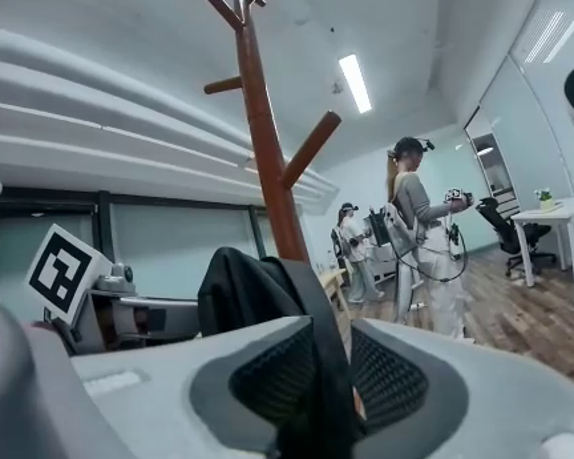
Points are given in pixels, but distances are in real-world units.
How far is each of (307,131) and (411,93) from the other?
2.429 metres

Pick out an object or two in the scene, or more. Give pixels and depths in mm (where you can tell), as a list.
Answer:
- black strip (312, 418)
- rack (275, 139): 235 mm

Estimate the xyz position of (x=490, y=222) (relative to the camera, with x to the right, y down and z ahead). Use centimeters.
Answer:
(254.7, -6.3, 174.5)

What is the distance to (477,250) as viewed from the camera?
9.234 feet

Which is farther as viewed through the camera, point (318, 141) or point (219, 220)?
point (219, 220)

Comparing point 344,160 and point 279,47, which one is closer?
point 279,47

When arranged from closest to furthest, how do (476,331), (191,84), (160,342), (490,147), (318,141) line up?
1. (160,342)
2. (318,141)
3. (476,331)
4. (191,84)
5. (490,147)

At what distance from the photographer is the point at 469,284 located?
2024 millimetres

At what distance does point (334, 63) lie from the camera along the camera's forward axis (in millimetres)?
2413

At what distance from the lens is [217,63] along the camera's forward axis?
2.050 metres

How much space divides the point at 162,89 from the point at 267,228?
2.244 meters

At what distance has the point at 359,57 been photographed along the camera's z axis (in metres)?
2.335

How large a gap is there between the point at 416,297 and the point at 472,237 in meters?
1.988

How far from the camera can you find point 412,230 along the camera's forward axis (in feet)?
3.877

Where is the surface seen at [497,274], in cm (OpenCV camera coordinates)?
(282.4, 67.0, 180.3)

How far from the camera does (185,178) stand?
1.773 meters

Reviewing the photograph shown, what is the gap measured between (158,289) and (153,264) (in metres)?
0.218

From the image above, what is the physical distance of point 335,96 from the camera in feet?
10.352
